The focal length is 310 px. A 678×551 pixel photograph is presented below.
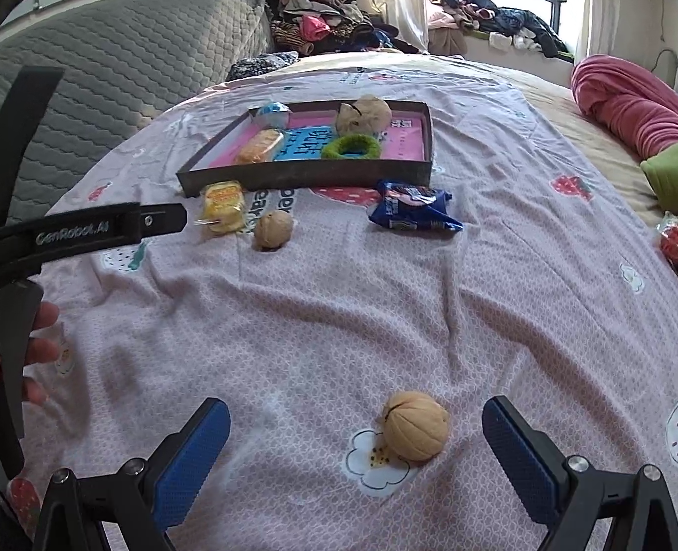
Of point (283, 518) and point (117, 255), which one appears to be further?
point (117, 255)

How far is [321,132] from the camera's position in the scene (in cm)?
42.1

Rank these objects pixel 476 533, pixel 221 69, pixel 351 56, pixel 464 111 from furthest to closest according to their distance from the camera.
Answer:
pixel 351 56 > pixel 221 69 > pixel 464 111 > pixel 476 533

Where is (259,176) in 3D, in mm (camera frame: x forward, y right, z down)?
(321, -88, -111)

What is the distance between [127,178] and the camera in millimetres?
429

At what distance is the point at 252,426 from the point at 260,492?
35 millimetres

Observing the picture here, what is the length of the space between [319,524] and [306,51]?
1954 mm

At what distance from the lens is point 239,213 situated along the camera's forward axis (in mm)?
267

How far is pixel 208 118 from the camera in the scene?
1.892ft

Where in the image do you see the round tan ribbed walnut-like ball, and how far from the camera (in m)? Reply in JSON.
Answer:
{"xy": [416, 425], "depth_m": 0.115}

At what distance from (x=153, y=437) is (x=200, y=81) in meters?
1.251

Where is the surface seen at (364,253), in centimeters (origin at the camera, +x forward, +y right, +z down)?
(21.9, 1.8, -1.6)

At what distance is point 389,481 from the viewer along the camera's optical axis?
11.5 cm

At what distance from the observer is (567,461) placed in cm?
5.4

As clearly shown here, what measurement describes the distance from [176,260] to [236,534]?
225 millimetres

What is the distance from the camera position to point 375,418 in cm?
13.7

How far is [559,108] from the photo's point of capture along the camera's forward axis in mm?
608

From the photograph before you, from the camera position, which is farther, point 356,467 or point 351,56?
point 351,56
